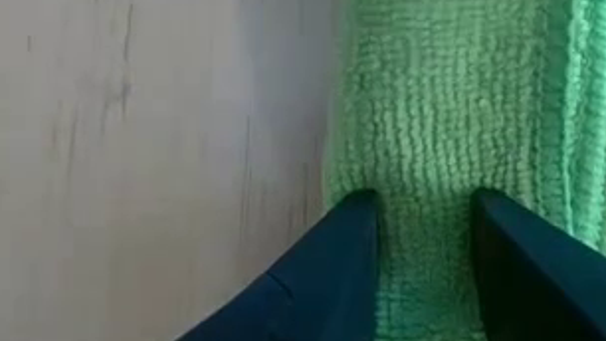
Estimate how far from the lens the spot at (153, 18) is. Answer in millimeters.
106 millimeters
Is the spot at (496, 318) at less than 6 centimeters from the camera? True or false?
false
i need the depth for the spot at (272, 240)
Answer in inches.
4.2 inches
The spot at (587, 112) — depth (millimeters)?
101 millimeters
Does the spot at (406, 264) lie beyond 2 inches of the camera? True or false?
true
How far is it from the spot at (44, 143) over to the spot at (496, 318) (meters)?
0.075 meters
